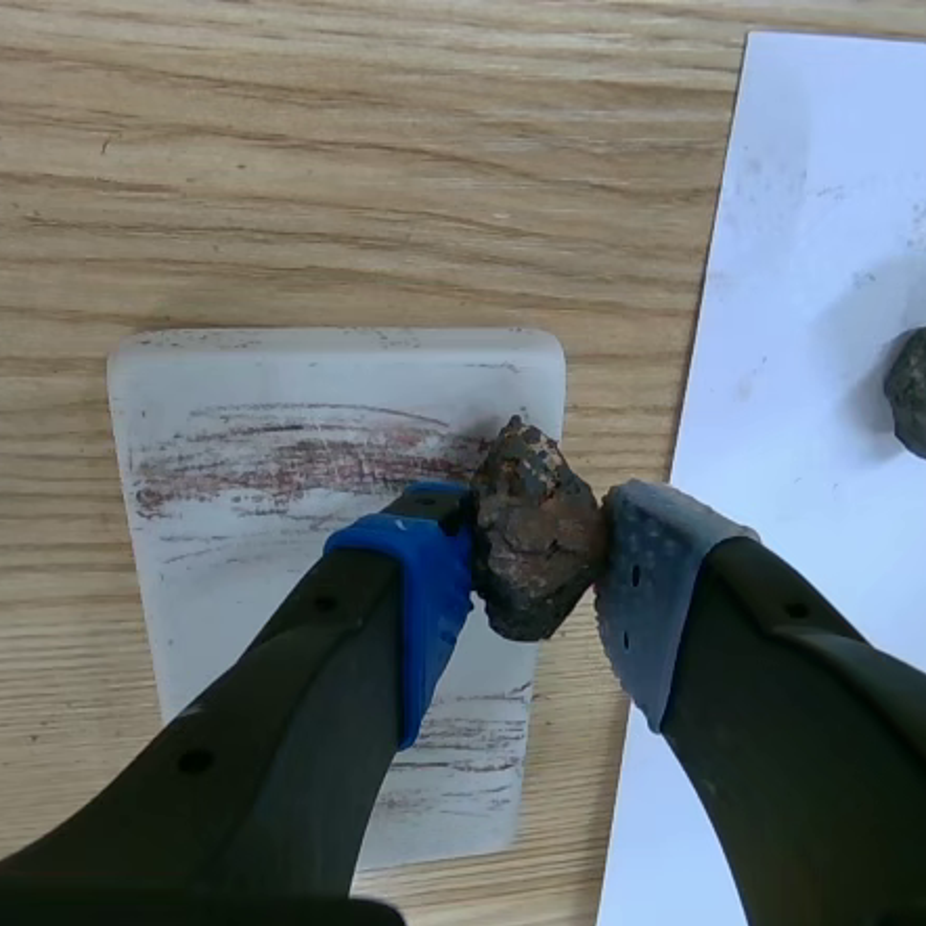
| the dark brownish mineral width, estimated | 0.9 in |
| the dark brownish mineral depth (from camera) | 5.3 in |
| spatial distance the dark brownish mineral located at column 537, row 528 to the white streak plate located at column 246, row 420 | 2.0 in |
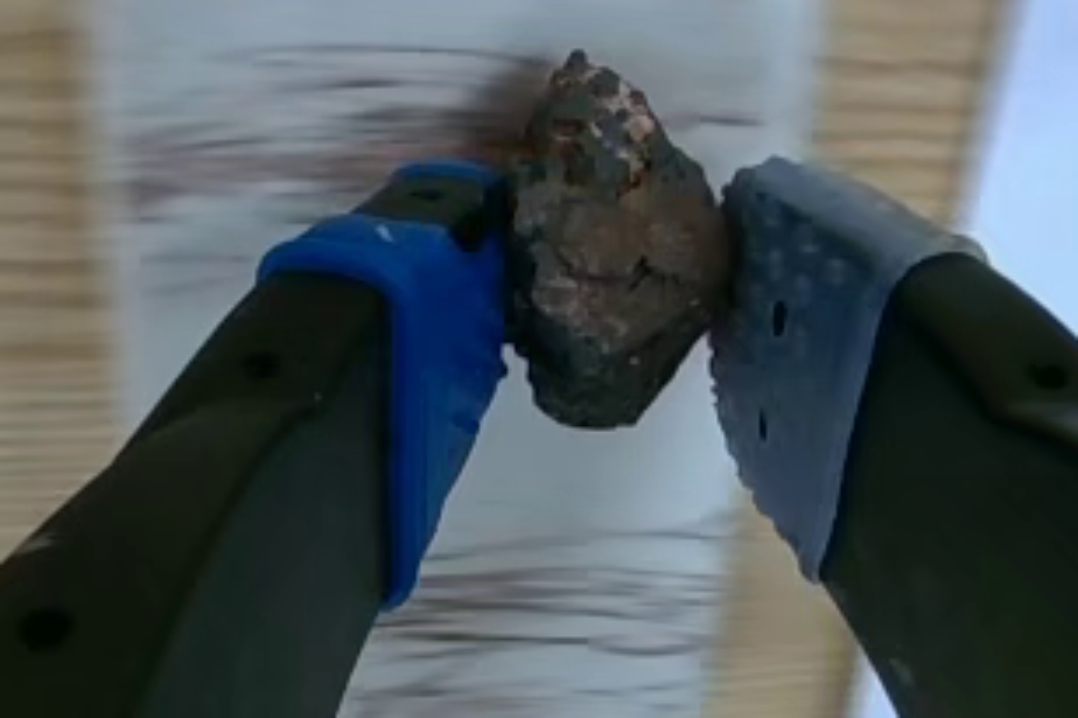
| the rough brown mineral width, estimated | 0.9 in |
| the white streak plate depth (from camera) | 4.6 in |
| spatial distance the rough brown mineral located at column 607, row 243 to the white streak plate located at column 274, row 75 | 1.5 in |
